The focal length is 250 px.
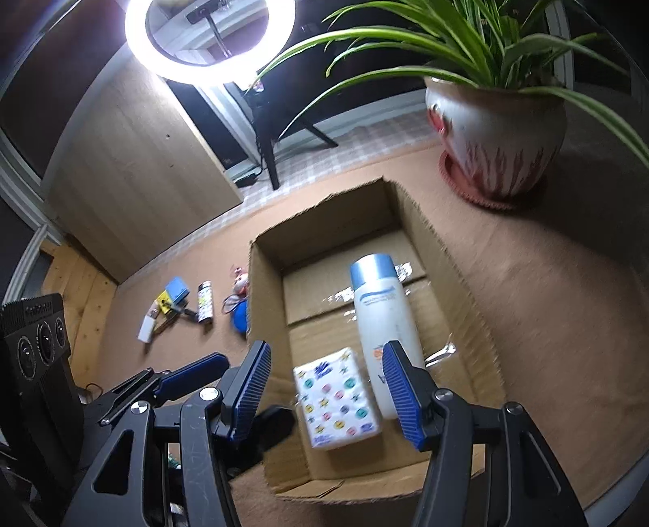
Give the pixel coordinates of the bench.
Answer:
(548, 323)

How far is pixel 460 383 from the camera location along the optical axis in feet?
0.55

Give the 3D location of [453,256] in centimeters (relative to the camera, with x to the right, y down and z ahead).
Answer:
(13.0, -2.6, 23.3)

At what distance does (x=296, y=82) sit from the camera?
1.316 ft

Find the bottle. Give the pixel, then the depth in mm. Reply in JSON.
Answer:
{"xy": [384, 323], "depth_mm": 194}

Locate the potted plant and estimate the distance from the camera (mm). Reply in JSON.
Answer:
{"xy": [495, 134], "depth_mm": 148}

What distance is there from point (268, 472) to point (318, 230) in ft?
0.79

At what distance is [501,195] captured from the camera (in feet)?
0.72

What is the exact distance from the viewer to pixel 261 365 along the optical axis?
97mm

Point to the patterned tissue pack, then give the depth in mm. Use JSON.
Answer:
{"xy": [338, 401], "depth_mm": 175}

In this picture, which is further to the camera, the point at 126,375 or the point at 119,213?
the point at 119,213

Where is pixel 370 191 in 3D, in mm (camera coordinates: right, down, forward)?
(47, -93, 246)

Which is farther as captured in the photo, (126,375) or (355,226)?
(126,375)

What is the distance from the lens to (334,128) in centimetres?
47.1

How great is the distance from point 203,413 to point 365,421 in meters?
0.13

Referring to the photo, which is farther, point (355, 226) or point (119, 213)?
point (119, 213)

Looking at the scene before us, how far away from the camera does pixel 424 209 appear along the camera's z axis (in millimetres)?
276

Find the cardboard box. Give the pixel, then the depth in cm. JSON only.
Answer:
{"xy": [264, 292], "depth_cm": 25.4}

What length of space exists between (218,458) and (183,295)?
0.40m

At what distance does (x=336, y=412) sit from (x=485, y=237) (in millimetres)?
223

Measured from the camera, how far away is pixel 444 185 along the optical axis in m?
0.28

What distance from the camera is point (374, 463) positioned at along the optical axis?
6.49 inches
